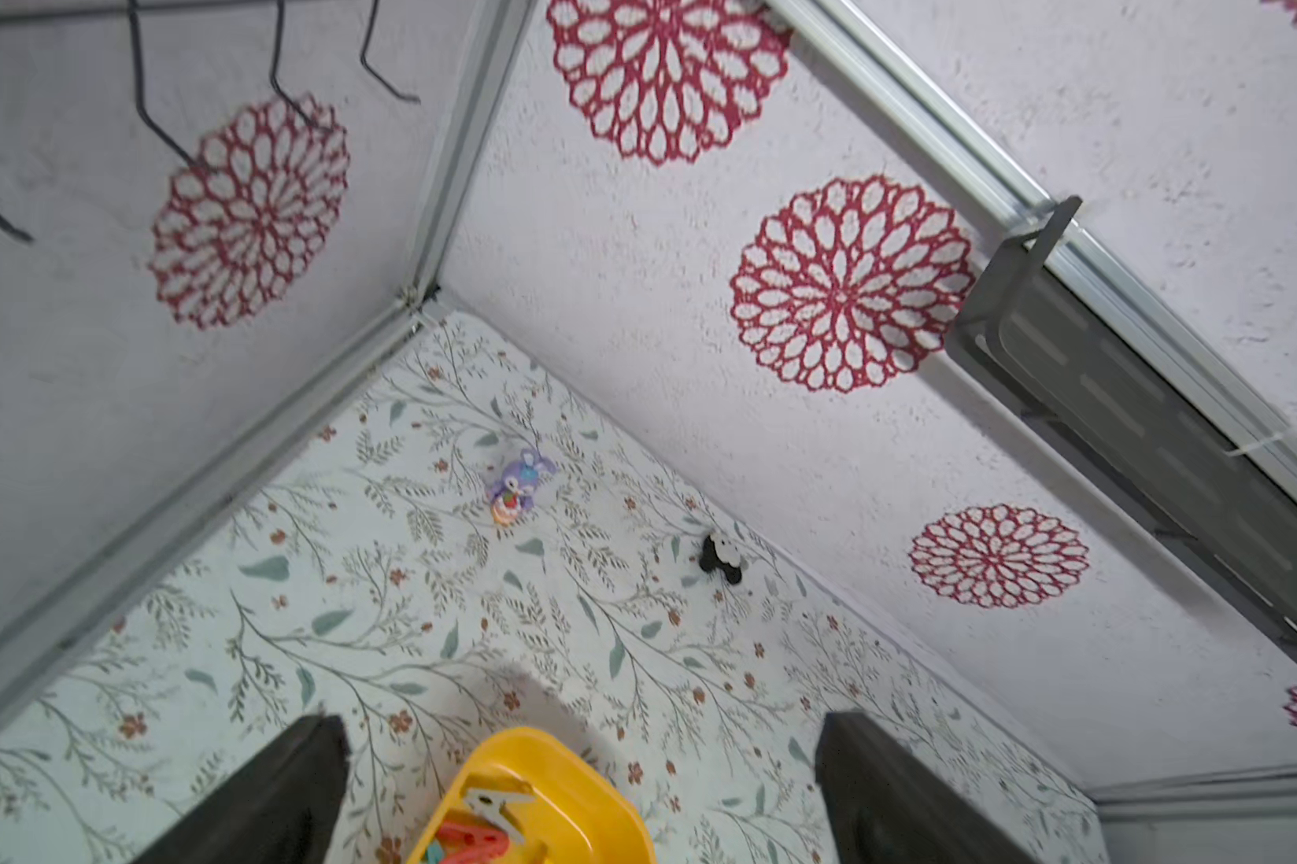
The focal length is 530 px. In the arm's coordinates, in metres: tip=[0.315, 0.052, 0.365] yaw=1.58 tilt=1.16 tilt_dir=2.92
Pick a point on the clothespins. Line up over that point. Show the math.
Clothespins: pixel (473, 842)
Spot straight below the gripper: (342, 823)
Gap right in the image ≈ 0.088 m
Gap up in the image ≈ -0.009 m
Image right, in the arm's axes = (cos(yaw), sin(yaw)) = (cos(1.58), sin(1.58)) = (-0.009, 1.000)
Image up, in the arm's axes = (-sin(yaw), cos(yaw)) = (-1.000, -0.009)
Move = gap right · image right + gap up · image up = 0.088 · (-0.009, 1.000) + (-0.009) · (-1.000, -0.009) = (0.008, 0.088) m
Goal = tip + move = (0.315, 0.052) + (0.008, 0.088) = (0.323, 0.140) m
Distance to move = √(0.008² + 0.088²) = 0.088 m
Lined up before the move (within 0.02 m)? 0.088 ≥ 0.02, so no
